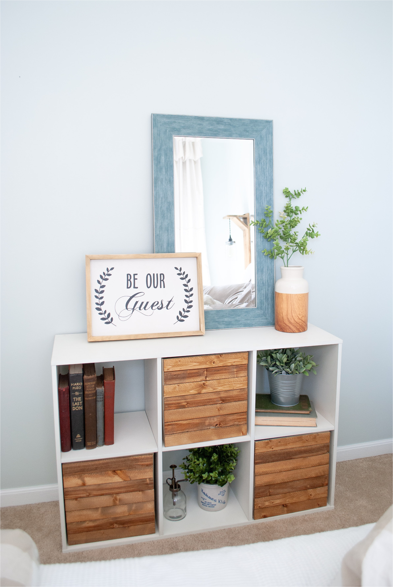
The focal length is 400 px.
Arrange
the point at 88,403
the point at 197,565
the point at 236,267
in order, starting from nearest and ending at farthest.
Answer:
the point at 197,565
the point at 88,403
the point at 236,267

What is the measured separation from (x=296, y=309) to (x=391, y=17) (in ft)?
4.88

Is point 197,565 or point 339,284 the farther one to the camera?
point 339,284

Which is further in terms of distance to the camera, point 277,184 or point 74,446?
point 277,184

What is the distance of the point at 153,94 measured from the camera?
66.4 inches

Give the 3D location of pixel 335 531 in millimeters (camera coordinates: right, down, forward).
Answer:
(317, 544, 925)

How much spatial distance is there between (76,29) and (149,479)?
175 centimetres

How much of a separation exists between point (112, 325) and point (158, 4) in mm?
1322

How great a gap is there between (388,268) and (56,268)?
1.61m

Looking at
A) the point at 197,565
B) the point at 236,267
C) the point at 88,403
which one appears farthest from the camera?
the point at 236,267

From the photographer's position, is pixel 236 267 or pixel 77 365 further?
pixel 236 267

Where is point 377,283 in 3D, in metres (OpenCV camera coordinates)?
(0.93, -0.05, 2.07)

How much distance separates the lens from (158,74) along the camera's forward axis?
1686mm

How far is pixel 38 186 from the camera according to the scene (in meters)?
1.61

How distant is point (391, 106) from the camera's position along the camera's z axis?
77.8 inches

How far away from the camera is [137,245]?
5.67 ft

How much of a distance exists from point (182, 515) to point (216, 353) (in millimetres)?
711

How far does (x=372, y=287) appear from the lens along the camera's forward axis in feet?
6.77

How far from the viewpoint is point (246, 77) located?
1783 millimetres

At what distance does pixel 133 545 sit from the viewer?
4.94ft

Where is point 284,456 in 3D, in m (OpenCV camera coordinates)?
(0.35, 0.66, 1.63)

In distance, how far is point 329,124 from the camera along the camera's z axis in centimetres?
191

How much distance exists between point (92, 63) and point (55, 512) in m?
1.85
